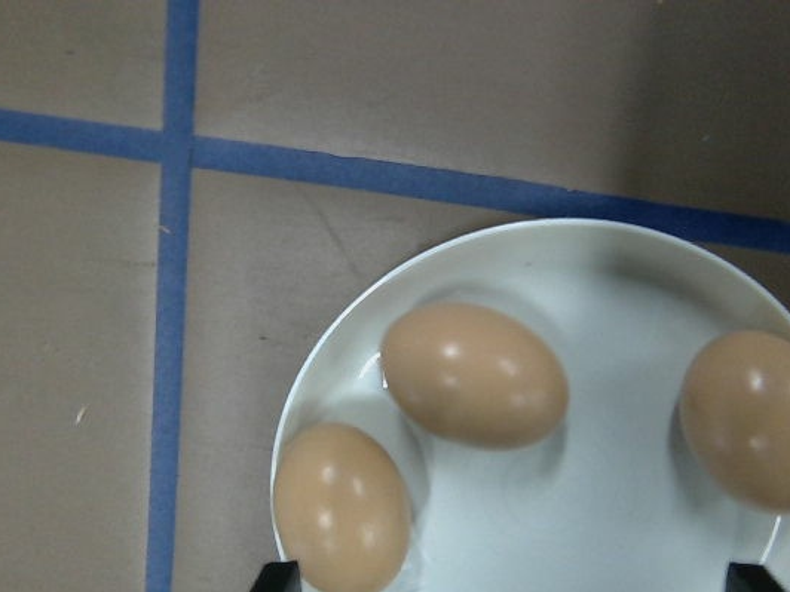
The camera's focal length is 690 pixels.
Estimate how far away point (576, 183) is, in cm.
21.1
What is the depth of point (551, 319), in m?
0.216
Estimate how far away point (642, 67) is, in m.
0.201
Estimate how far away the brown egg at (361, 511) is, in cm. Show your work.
Actual span ~ 4.0 cm
Opposite edges: (275, 511), (409, 511)
Span in pixels = 409 - 275 = 134 px
Distance from the camera = focal length * actual span / span in pixels = 690 * 4.0 / 134 = 20.6 cm
